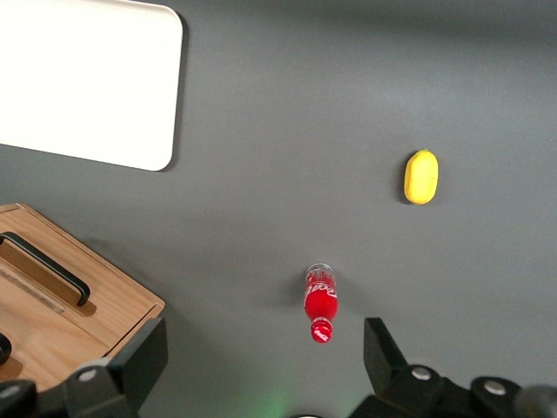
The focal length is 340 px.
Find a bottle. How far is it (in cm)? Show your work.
Location: (319, 303)
Endpoints: (304, 303), (338, 303)
Size in pixels = 338 - 304 = 34 px
Real size ≈ 5.1 cm
Distance from the camera = focal length * real size / size in pixels = 340 * 5.1 / 34 = 51.0 cm
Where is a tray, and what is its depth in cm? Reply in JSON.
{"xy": [88, 82], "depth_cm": 57.0}
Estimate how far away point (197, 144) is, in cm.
58.2
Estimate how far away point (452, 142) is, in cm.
55.0
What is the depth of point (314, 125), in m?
0.560
